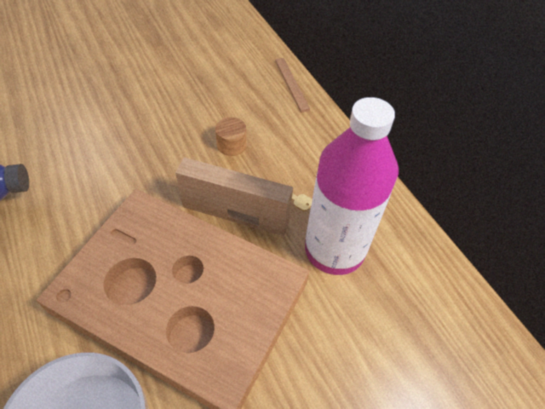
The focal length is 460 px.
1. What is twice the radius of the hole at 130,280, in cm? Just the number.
4.9
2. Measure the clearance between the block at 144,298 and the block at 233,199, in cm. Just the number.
1.8
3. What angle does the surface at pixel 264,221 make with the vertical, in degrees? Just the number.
0
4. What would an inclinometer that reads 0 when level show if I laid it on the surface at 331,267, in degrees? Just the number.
90
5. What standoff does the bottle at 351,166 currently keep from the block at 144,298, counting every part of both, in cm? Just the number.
2.0
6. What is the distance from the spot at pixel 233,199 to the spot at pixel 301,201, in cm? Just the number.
8.8
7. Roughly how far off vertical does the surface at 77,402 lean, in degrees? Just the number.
90
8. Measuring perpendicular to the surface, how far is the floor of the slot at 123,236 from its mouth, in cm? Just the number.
0.4
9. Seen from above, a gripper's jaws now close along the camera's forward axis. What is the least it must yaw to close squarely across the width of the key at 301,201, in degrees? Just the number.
36
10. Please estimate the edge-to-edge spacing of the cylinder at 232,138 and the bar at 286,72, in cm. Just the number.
8.8
